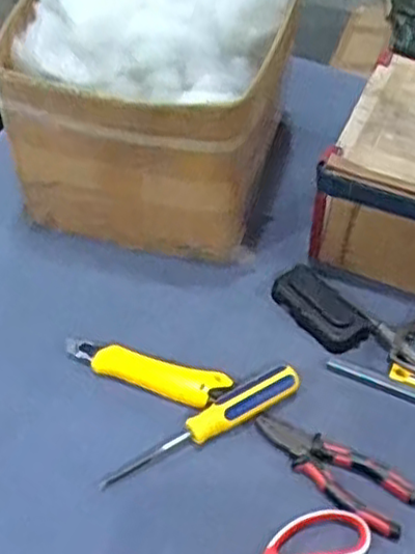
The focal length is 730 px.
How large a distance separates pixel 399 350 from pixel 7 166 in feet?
1.505

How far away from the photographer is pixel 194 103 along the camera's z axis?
2.226 feet

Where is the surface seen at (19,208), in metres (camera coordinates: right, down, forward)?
(-0.202, -0.072, 0.818)

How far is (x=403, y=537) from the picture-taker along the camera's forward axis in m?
0.585

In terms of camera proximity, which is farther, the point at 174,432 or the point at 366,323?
the point at 366,323

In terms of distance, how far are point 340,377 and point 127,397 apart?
20.7cm

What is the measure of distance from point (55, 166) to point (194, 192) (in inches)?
5.66

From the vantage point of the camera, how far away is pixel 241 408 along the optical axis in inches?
25.67

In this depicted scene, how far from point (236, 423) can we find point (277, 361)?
9.3 cm

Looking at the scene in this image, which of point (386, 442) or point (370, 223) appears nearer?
point (386, 442)

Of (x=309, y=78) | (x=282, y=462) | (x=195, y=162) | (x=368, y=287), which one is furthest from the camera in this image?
(x=309, y=78)

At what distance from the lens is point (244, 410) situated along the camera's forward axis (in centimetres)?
65.1

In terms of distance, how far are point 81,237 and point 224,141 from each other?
0.756ft

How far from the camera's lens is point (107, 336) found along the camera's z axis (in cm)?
75.1

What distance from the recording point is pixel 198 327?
75.4 cm

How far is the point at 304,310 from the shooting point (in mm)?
743

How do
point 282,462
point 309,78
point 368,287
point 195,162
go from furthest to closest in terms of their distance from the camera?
1. point 309,78
2. point 368,287
3. point 195,162
4. point 282,462

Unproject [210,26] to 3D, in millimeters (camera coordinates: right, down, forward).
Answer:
(4, -238, 733)

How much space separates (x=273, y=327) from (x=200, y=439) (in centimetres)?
14.8

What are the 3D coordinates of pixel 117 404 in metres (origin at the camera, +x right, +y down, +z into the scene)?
(-0.084, 0.120, 0.684)

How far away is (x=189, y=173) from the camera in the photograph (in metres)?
0.714

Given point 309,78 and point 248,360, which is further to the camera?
point 309,78

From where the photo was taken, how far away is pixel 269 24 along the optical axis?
0.763 m
